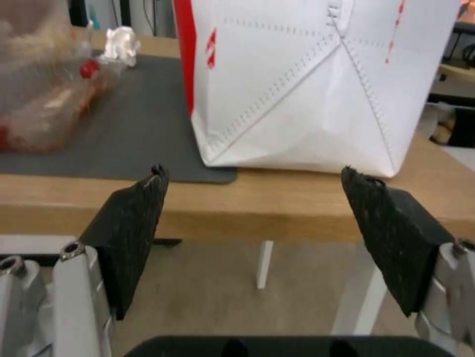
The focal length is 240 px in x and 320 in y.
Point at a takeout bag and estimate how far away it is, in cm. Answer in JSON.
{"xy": [317, 84], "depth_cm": 19.8}
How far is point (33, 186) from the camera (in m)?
0.18
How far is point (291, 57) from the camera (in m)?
0.19
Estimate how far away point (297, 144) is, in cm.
21.7
